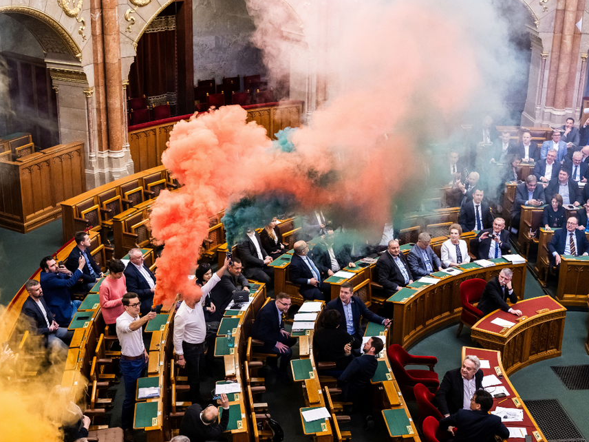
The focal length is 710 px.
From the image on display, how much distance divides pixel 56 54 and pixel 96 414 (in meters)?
8.58

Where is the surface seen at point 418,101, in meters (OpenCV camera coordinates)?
(1.85, -1.79, 10.69)

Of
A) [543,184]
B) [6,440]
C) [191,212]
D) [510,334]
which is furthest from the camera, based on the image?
[543,184]

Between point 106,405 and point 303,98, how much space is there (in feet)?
37.8

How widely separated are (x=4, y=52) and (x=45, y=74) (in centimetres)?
127

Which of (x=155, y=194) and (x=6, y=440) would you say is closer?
(x=6, y=440)

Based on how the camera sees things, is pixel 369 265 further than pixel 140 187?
No

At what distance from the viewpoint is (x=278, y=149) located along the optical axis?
30.0 feet

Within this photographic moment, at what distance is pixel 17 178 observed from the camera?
40.4 feet

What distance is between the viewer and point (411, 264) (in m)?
10.7

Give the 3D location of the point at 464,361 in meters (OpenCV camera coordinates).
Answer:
(1.82, 1.50, 7.64)

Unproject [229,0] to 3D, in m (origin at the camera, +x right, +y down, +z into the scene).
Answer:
(-1.73, -5.88, 19.05)

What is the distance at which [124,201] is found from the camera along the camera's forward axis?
1254 centimetres

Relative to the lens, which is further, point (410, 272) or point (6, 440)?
point (410, 272)

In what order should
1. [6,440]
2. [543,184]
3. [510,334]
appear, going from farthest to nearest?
[543,184] → [510,334] → [6,440]

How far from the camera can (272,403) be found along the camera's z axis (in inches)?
337

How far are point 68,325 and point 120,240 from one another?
8.94 ft

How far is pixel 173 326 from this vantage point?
343 inches

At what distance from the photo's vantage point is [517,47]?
19.8 meters

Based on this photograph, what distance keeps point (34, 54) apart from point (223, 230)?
20.4 feet

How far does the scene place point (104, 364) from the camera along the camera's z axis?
322 inches

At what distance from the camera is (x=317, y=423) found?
7044 millimetres

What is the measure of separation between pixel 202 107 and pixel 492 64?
6993 mm
